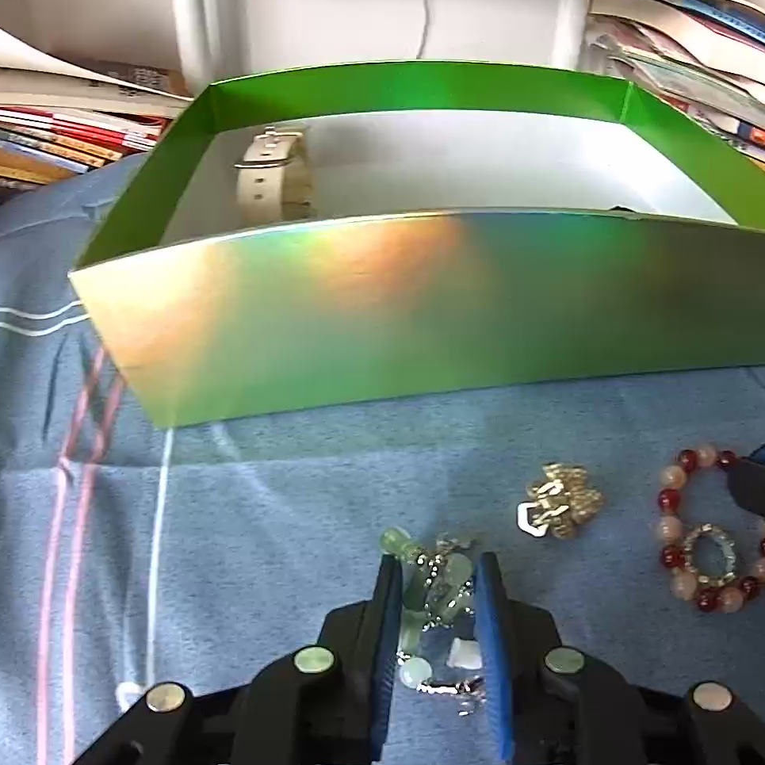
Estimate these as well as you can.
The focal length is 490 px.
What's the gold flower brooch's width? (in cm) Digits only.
2.0
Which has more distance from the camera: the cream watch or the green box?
cream watch
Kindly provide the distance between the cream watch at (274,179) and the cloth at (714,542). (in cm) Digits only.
21.4
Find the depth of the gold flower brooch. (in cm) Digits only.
13.9
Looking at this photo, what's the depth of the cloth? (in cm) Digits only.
14.5
